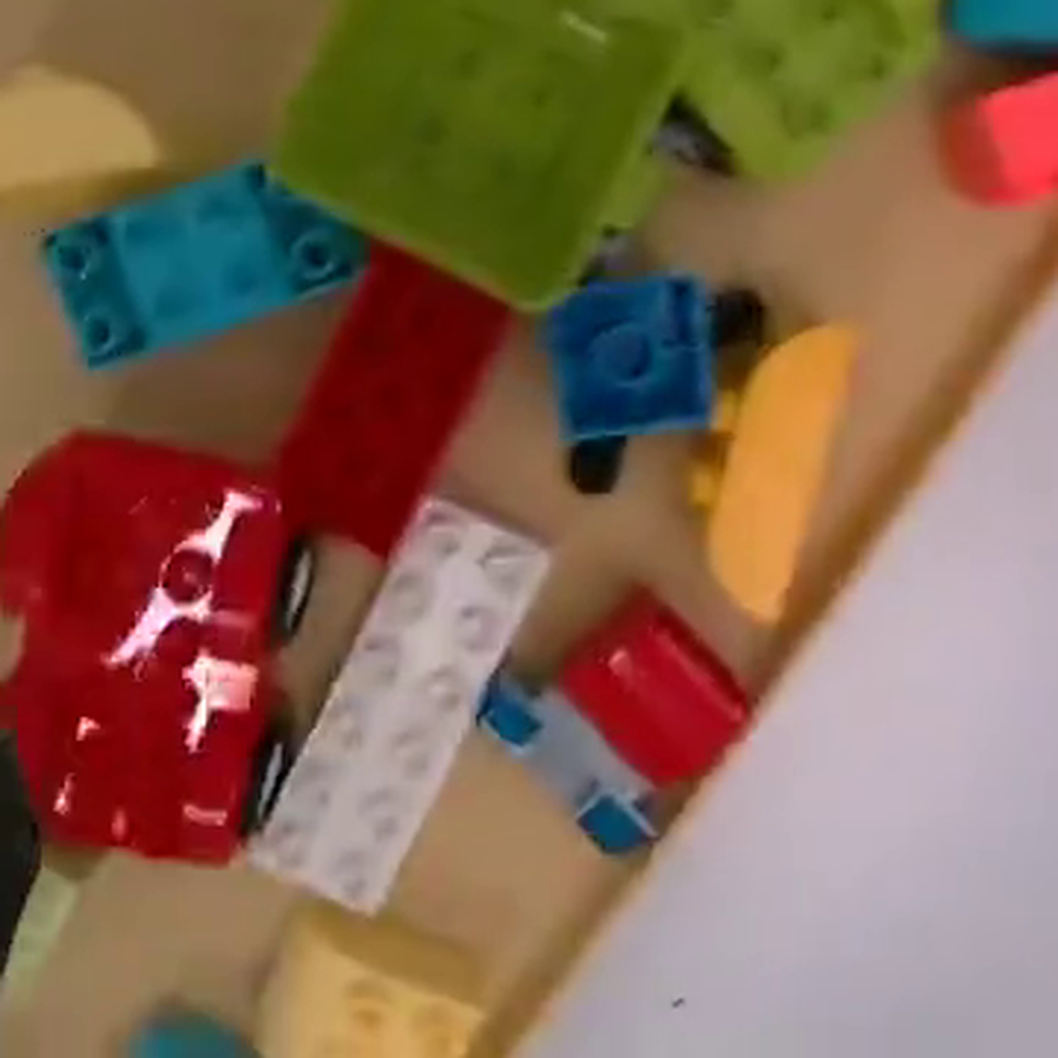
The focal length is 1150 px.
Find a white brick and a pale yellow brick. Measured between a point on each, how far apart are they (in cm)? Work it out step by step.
White brick: pixel (401, 703), depth ≈ 26.1 cm
Pale yellow brick: pixel (371, 994), depth ≈ 26.0 cm
Difference across the image ≈ 6.7 cm
Depth difference = 26.1 - 26.0 = 0.1 cm
Distance = √(difference across the image² + depth difference²) = √(6.7² + 0.1²) = 6.7 cm
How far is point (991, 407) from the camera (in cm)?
27.5
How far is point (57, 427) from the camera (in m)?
0.267
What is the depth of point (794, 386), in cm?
23.9
